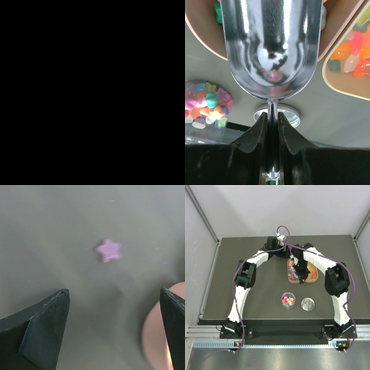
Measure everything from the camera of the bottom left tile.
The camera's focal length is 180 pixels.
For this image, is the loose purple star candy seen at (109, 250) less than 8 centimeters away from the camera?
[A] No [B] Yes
A
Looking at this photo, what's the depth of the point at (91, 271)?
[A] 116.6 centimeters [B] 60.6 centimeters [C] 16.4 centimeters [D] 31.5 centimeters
C
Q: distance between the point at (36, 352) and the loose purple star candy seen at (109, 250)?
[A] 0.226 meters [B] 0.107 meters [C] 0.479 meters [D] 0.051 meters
B
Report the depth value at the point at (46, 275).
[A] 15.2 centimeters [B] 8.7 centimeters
A
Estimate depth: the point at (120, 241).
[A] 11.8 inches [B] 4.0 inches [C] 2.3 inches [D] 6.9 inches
D
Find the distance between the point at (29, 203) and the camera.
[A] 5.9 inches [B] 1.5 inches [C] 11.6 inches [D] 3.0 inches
A
